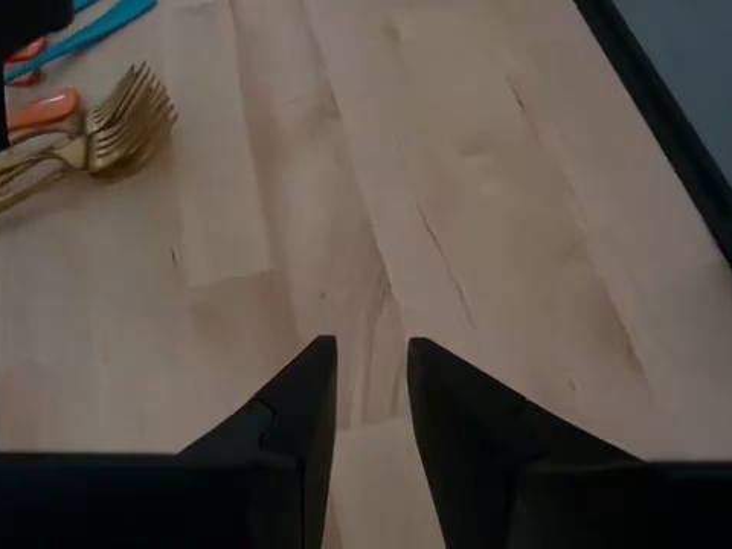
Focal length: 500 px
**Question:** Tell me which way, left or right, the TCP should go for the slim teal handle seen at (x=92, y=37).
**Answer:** Left, no doubt.

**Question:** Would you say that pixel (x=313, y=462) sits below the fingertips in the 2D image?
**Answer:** Yes.

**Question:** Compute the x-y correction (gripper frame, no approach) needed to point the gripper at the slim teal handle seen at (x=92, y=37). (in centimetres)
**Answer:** Move the gripper 15.8 cm to the left and 9.3 cm up.

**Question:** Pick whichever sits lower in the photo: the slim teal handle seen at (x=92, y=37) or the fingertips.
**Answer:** The fingertips are lower in the photo.

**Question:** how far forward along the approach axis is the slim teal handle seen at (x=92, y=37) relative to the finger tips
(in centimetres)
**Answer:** I'd say 23.3 cm.

